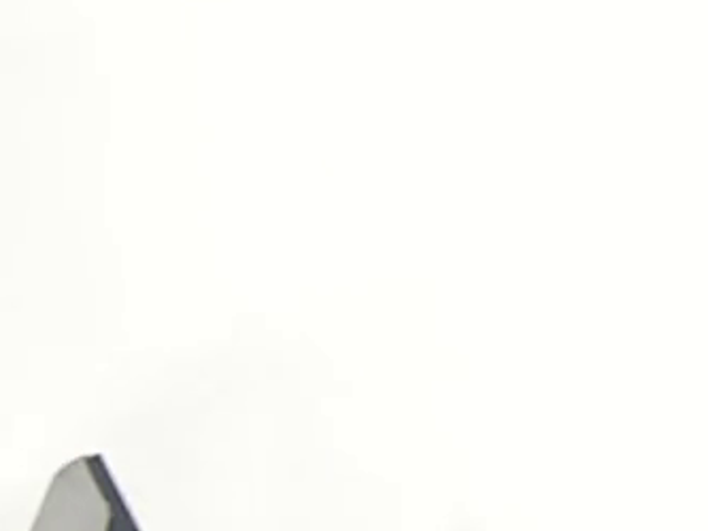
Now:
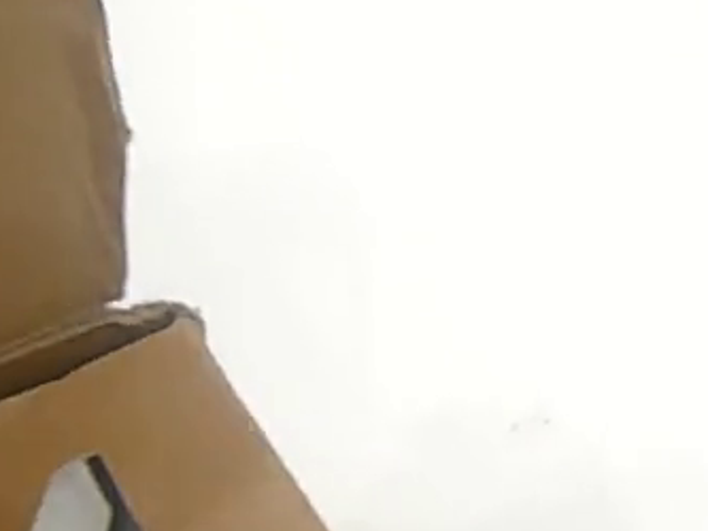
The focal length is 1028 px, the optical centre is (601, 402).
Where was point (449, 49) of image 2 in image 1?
[379, 240]
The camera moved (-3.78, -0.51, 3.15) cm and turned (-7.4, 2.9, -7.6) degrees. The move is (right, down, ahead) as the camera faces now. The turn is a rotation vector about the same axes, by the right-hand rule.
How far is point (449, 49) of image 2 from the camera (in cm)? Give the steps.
In image 1: (379, 240)
Lens distortion: small
Corrected for the turn = (379, 240) rotated by (7.4, -2.9, 7.6) degrees = (350, 65)
Shift in x = 350 − 449 = -99 px
Pixels from centre = 350 − 601 = -251 px
Depth = (focal length × move right − pixels from centre × move ahead) / shift = (1028 × (-3.78) − (-251) × 3.15) / (-99) = (-3885.84 − (-790.65)) / (-99) = -3095.19 / (-99) = 31.3 cm
